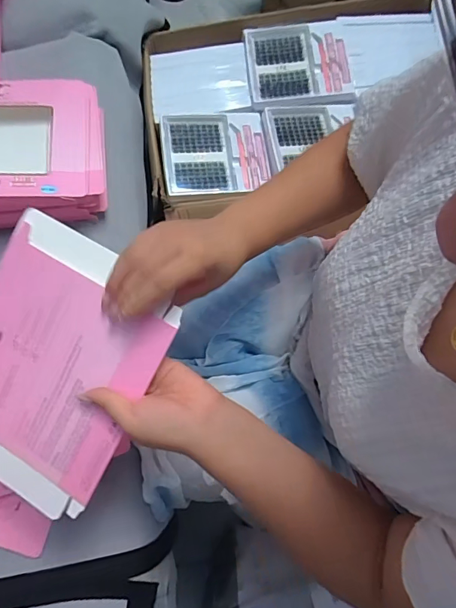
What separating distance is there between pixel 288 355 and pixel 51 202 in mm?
353

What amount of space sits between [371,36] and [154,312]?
27.98 inches

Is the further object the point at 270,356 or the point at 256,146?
the point at 256,146

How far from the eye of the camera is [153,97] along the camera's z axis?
2.484 ft

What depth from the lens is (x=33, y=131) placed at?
53.9cm

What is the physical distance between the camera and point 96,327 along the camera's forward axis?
368 mm

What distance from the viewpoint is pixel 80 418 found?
375 millimetres

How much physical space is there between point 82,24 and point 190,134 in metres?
0.223

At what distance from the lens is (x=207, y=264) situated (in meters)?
0.342

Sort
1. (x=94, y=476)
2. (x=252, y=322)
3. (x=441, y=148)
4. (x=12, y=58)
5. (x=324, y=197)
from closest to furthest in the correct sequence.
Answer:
(x=441, y=148)
(x=94, y=476)
(x=324, y=197)
(x=252, y=322)
(x=12, y=58)

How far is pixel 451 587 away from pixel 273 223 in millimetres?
299

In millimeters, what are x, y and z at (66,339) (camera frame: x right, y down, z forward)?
(-144, 32, 378)

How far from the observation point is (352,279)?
318 millimetres

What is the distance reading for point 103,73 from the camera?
0.699m

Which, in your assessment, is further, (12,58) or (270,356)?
(12,58)

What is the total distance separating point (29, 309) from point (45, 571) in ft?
0.958

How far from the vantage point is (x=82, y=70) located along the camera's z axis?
685 mm

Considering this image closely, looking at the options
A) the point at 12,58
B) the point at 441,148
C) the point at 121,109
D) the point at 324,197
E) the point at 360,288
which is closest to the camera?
the point at 441,148

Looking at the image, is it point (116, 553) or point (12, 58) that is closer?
point (116, 553)

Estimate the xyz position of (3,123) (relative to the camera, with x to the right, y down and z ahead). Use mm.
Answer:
(-276, -222, 522)

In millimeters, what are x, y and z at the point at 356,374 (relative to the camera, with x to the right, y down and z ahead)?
(94, 51, 310)

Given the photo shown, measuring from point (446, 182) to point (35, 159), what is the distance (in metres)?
0.521

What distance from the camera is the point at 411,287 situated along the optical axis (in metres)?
0.272
